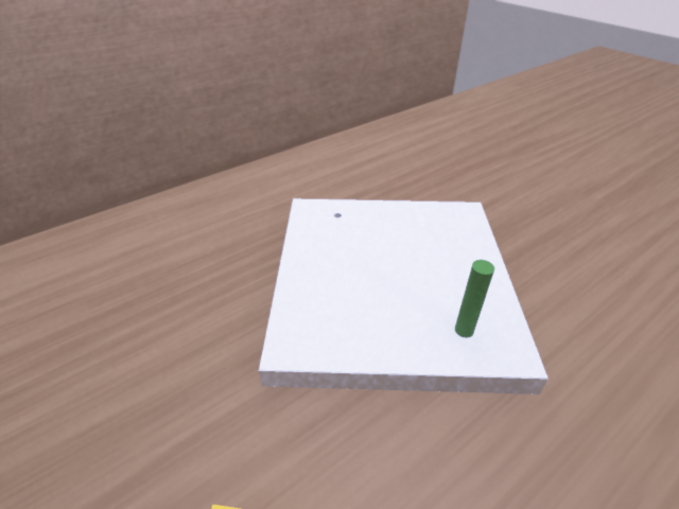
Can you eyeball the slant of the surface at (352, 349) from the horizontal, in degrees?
0°
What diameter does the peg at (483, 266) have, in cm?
1 centimeter
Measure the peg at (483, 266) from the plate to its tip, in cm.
5 centimeters
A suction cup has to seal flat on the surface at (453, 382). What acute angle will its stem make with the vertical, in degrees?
90°
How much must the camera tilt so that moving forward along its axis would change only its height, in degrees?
49°
